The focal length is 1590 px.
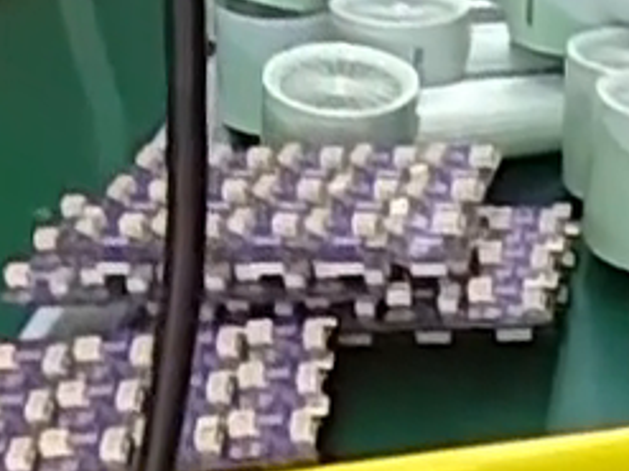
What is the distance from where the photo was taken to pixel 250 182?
0.580 meters

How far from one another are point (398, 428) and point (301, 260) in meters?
0.067

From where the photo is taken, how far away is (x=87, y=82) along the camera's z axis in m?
1.771

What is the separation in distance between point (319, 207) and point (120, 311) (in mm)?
80

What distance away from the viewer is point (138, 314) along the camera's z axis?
22.43 inches

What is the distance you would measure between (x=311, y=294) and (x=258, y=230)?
0.029 meters

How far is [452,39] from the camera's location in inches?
26.87

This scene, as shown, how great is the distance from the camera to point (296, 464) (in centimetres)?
47.8

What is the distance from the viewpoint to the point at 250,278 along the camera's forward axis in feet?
1.799

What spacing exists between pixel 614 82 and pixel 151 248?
175mm

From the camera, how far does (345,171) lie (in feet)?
1.884

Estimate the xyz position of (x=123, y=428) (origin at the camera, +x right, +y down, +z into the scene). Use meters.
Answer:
(-0.058, 0.059, 0.497)

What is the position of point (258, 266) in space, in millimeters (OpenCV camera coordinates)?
(-19, 10, 546)

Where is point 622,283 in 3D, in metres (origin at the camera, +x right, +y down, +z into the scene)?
(0.113, 0.018, 0.575)

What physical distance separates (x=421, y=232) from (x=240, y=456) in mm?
101

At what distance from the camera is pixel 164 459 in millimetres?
225

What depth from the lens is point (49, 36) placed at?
5.598 feet
